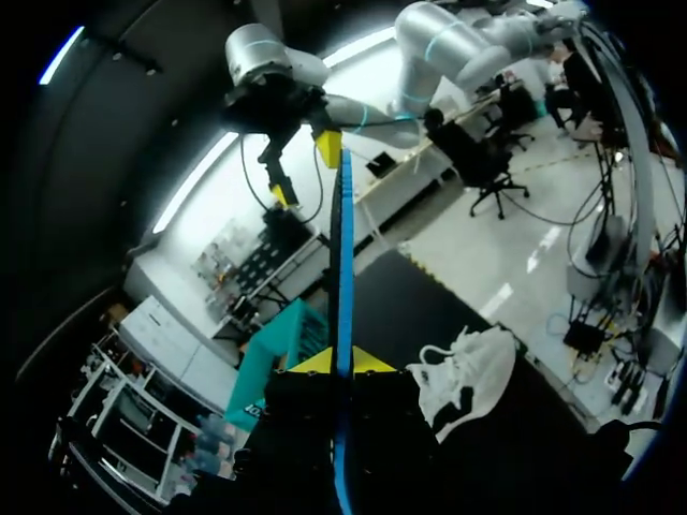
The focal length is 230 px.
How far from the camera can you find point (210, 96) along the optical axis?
2020mm

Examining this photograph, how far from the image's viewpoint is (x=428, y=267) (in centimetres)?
196.4

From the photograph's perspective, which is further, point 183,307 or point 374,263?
point 183,307

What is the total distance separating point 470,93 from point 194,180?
454.6 centimetres

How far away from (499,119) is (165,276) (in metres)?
5.748

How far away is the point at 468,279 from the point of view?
149.6cm

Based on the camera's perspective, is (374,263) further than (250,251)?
No

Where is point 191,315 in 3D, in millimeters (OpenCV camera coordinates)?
(-2444, 842, 2968)

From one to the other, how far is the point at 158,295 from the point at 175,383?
1.409m

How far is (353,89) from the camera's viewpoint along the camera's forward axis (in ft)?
8.322

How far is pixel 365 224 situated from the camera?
10.392 feet

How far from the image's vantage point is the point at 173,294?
9.384 feet

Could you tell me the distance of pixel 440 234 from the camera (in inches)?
87.03

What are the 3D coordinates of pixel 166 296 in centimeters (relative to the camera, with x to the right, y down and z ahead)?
(-276.3, 51.8, 271.4)

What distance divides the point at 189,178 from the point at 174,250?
144.7 cm

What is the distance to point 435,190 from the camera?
3.204 meters

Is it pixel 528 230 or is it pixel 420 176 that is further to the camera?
pixel 420 176

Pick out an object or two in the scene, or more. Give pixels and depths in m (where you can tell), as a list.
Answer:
- sneaker [471,370]: 0.270 m
- insole [345,259]
